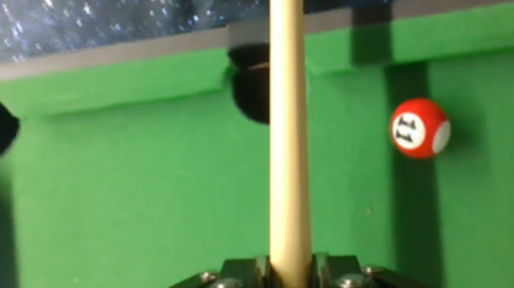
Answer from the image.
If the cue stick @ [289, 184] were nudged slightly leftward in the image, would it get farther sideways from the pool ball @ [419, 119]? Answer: yes
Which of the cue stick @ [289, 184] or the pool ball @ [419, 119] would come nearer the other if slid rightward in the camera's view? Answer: the cue stick
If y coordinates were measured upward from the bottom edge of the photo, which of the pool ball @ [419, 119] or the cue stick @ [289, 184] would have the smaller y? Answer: the cue stick
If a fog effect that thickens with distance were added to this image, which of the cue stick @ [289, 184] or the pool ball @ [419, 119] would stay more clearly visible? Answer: the cue stick
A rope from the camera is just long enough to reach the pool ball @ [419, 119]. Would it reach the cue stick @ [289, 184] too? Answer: yes
